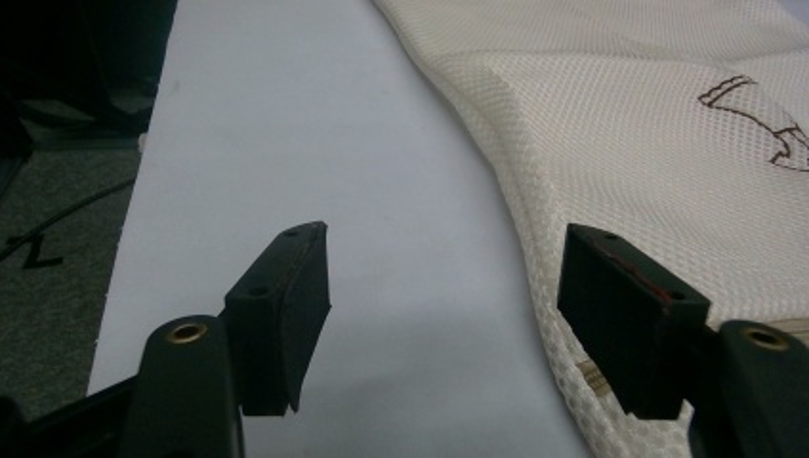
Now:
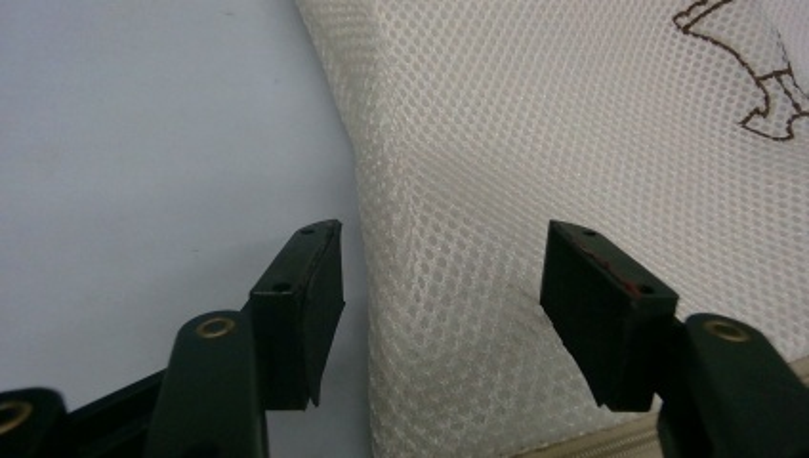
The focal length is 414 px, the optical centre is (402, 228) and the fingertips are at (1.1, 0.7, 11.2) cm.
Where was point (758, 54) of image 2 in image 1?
[770, 117]
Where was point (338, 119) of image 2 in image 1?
[476, 152]
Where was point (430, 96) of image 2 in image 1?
[549, 136]
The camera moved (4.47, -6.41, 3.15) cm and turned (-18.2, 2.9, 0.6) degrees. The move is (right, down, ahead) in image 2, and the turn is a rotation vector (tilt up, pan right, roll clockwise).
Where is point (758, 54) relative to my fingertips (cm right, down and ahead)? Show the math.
Match in image 1: (770, 117)
Lens distortion: small
With the camera's turn undone = (770, 117) rotated by (18.2, -2.9, -0.6) degrees = (783, -38)
Parallax in y = -38 - 54 = -92 px
Pixels from centre = -38 - 228 = -266 px
Depth = (focal length × move down - pixels from centre × move ahead) / parallax = (414 × (-6.41) - (-266) × 3.15) / (-92) = (-2653.74 - (-837.9)) / (-92) = -1815.84 / (-92) = 19.7 cm
Right of the camera ≈ 17.1 cm
Down from the camera ≈ -8.4 cm
Offset = (right, down, depth) - fingertips = (17.1, -8.4, 19.7) - (1.1, 0.7, 11.2) = (16.0, -9.1, 8.5) cm
If I closed now, would that point be between the fingertips? no
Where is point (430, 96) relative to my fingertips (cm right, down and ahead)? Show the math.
Match in image 1: (549, 136)
Lens distortion: small
With the camera's turn undone = (549, 136) rotated by (18.2, -2.9, -0.6) degrees = (542, -17)
Parallax in y = -17 - 96 = -113 px
Pixels from centre = -17 - 228 = -245 px
Depth = (focal length × move down - pixels from centre × move ahead) / parallax = (414 × (-6.41) - (-245) × 3.15) / (-113) = (-2653.74 - (-771.75)) / (-113) = -1881.99 / (-113) = 16.7 cm
Right of the camera = (x - centre x) × depth / focal length = (430 - 402) × 16.7 / 414 = 1.1 cm
Down from the camera = (y - centre y) × depth / focal length = (96 - 228) × 16.7 / 414 = -5.3 cm
Offset = (right, down, depth) - fingertips = (1.1, -5.3, 16.7) - (1.1, 0.7, 11.2) = (0.0, -6.0, 5.5) cm
If I closed now, would that point be between the fingertips? no
